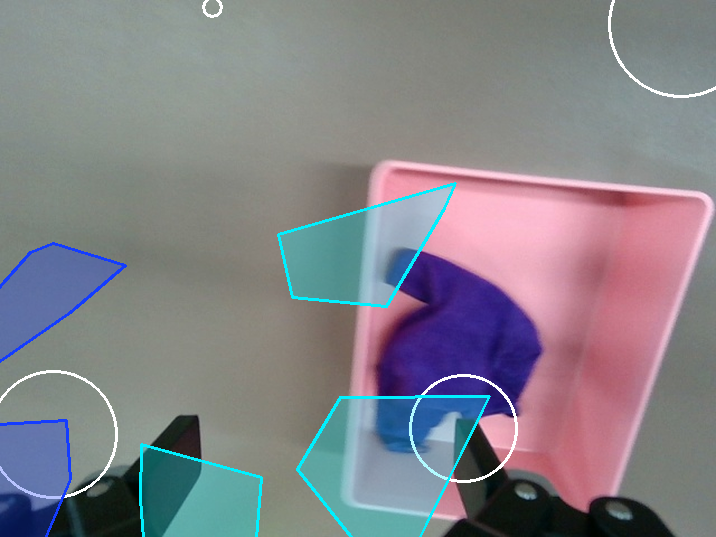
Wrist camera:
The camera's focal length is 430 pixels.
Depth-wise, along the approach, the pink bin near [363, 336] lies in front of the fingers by 7.7 inches.
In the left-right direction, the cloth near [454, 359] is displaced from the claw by 4.1 inches right.
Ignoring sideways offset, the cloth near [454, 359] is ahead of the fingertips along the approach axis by 10.0 inches.
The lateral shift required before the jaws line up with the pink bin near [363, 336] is 0.6 inches right.
